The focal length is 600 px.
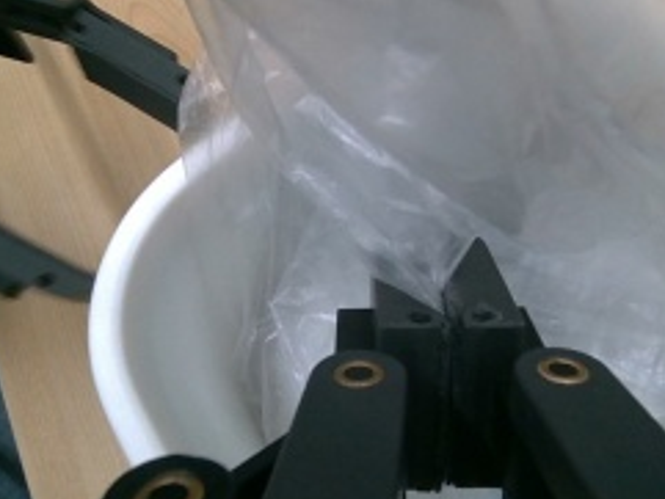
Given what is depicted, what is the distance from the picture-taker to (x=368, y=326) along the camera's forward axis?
90 millimetres

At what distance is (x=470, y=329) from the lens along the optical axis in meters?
0.077

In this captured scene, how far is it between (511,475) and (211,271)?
0.094 meters

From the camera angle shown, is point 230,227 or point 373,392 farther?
point 230,227

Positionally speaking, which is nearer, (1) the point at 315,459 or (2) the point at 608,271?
(1) the point at 315,459

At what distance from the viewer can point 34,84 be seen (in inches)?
13.35

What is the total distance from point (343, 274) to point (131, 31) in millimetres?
85

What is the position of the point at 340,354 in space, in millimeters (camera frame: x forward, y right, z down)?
(75, 1, 13)

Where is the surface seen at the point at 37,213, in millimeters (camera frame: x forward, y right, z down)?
(307, -146, -18)

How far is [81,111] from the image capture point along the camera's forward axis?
1.070 feet

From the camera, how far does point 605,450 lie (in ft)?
0.183

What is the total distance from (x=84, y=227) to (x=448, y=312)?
25.5 centimetres

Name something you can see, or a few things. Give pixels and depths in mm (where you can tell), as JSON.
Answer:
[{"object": "bag", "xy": [453, 86]}, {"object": "bin", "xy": [136, 321], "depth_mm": 124}]

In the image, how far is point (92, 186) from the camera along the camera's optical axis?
307 mm

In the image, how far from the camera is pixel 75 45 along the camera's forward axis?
14.9cm

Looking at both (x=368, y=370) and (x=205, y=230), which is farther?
(x=205, y=230)

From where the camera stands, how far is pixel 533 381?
67 mm

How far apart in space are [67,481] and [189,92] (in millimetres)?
190
